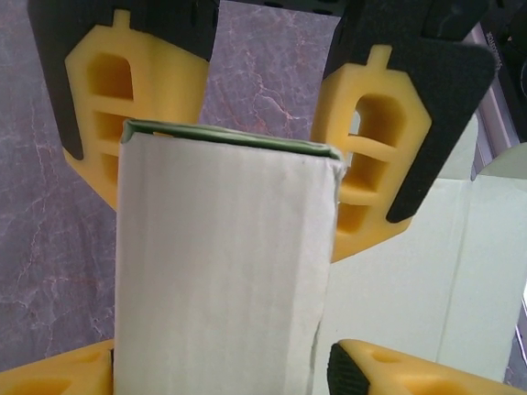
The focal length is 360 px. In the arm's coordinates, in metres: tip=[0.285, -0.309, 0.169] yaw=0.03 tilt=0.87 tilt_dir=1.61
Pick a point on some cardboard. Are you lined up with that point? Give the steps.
Cardboard: pixel (226, 224)
Going straight down, the gripper lands at: (233, 354)
Error right in the image ≈ 0.001 m
Error up in the image ≈ 0.019 m
Image right, in the arm's axes = (cos(yaw), sin(yaw)) = (cos(0.03), sin(0.03)) = (1.000, 0.030)
Image up, in the arm's axes = (-sin(yaw), cos(yaw)) = (-0.030, 1.000)
Move = error right × image right + error up × image up = 0.001 × (1.000, 0.030) + 0.019 × (-0.030, 1.000) = (0.000, 0.019) m
Goal = tip + move = (0.285, -0.309) + (0.000, 0.019) = (0.285, -0.290) m
Distance to move = √(0.000² + 0.019²) = 0.019 m
Lined up (within 0.02 m)? 0.019 < 0.02, so yes
